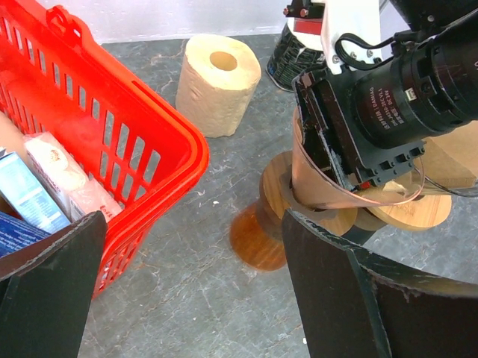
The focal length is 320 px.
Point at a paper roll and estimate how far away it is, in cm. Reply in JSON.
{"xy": [219, 83], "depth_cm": 42.3}
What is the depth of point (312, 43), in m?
0.529
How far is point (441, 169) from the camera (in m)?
0.266
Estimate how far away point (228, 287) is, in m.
0.395
